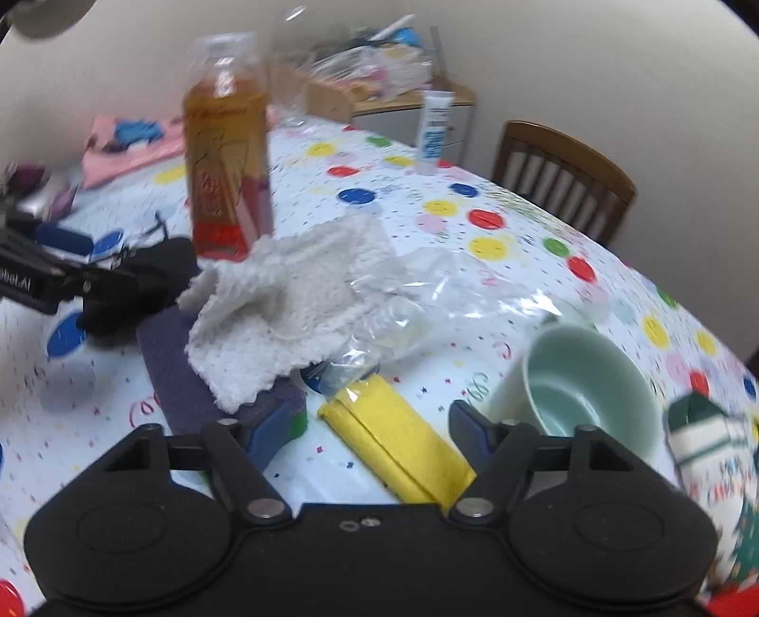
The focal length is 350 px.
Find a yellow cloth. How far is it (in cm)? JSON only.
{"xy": [388, 435], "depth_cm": 17.8}
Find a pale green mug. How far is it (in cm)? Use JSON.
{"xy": [573, 378], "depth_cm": 18.4}
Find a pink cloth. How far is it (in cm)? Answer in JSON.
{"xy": [101, 165], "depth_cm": 39.3}
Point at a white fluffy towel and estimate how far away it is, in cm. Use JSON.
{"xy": [278, 311], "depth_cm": 22.9}
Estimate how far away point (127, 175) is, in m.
0.40
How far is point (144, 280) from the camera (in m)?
0.20
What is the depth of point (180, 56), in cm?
52.1
